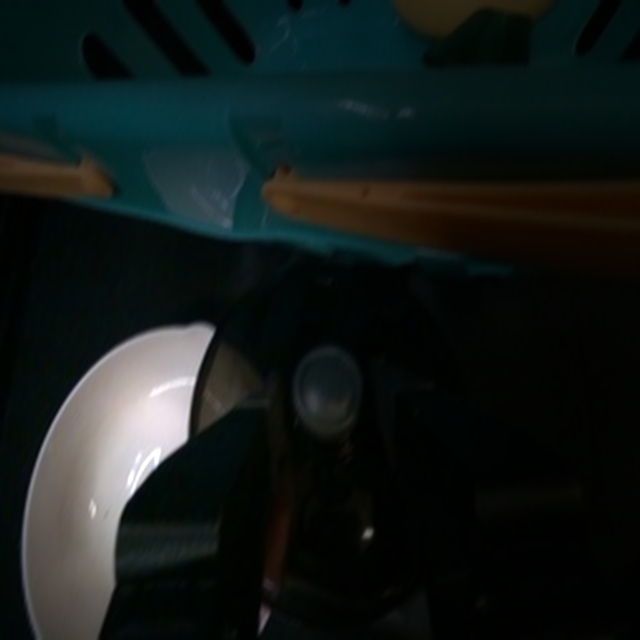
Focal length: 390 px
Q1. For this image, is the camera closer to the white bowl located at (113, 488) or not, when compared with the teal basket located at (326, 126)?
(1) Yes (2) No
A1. (2)

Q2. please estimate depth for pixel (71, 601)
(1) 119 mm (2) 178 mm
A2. (2)

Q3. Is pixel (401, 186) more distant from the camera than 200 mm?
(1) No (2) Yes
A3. (1)

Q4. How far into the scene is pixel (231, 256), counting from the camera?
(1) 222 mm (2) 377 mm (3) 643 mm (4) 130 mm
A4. (1)

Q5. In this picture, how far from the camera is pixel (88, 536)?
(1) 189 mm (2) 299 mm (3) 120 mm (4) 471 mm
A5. (1)

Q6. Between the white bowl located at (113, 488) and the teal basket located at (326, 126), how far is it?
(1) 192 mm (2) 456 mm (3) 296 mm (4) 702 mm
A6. (1)

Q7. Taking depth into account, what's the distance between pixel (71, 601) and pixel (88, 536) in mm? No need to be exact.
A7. 21 mm

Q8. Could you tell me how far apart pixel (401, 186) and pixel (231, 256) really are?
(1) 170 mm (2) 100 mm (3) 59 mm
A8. (1)

